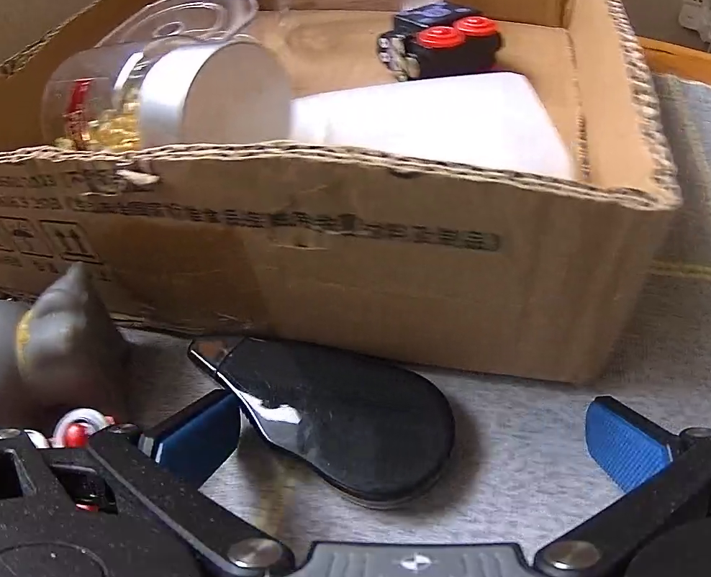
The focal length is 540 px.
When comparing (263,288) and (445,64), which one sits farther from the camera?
(445,64)

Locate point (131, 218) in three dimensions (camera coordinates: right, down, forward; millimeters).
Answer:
(-60, -18, 134)

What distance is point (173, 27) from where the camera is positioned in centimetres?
21.2

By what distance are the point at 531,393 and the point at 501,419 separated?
13 millimetres

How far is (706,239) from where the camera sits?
0.607ft

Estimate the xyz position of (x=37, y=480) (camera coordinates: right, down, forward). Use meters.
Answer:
(-0.052, 0.030, 0.071)

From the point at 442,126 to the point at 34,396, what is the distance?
0.148 metres

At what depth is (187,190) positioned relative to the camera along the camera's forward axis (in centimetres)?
12.0

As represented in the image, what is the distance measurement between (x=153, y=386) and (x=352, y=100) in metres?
0.113

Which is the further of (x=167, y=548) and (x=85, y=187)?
(x=85, y=187)

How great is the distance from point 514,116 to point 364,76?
0.125 metres

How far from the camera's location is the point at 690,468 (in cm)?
7.0

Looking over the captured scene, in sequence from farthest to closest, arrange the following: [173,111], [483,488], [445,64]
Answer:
[445,64] > [483,488] > [173,111]

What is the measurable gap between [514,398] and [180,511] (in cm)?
11.3

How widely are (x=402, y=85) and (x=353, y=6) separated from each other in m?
0.179

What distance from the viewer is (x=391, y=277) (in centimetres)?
12.7

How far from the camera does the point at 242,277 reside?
14.2 centimetres

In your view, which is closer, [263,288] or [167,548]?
[167,548]

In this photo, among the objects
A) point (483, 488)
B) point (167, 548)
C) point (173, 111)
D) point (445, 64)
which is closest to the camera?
point (167, 548)

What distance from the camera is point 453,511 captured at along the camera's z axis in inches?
5.35

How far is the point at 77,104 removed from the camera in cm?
14.1

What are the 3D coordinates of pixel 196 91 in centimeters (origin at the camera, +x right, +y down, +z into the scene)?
(-3.8, -4.6, 11.6)

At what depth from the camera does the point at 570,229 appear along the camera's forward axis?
102mm
